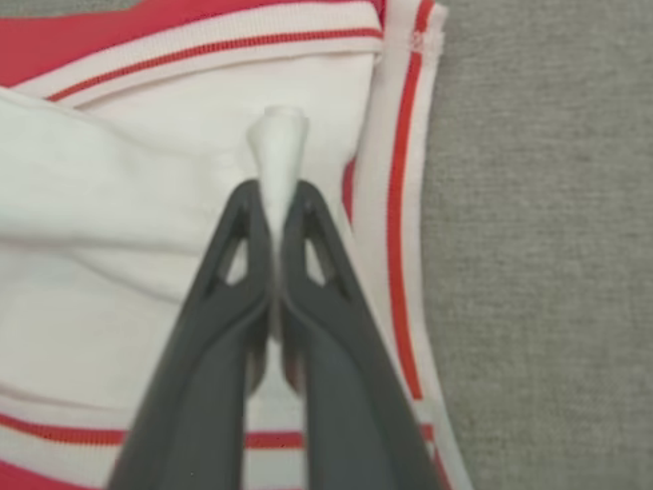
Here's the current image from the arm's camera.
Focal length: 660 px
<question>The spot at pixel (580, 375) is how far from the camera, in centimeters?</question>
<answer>15</answer>
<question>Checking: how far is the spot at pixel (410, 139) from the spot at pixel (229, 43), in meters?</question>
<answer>0.05</answer>
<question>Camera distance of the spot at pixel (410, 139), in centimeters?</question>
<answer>16</answer>
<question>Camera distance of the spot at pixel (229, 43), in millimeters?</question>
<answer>164</answer>
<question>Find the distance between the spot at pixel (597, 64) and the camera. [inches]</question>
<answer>7</answer>
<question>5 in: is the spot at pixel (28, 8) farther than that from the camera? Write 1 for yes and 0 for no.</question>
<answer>1</answer>
